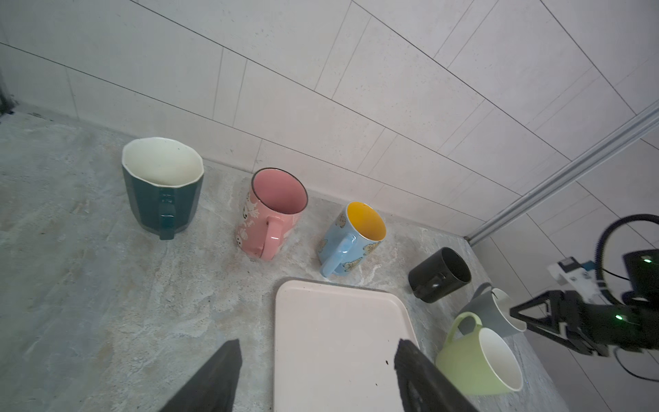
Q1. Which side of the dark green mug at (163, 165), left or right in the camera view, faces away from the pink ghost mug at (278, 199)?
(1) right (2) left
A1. 2

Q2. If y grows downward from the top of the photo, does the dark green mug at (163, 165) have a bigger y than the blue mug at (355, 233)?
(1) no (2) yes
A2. 1

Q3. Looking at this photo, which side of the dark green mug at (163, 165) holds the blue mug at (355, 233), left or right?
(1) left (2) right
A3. 2

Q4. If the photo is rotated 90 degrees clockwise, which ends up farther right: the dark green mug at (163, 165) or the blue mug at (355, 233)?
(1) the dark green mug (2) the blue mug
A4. 1

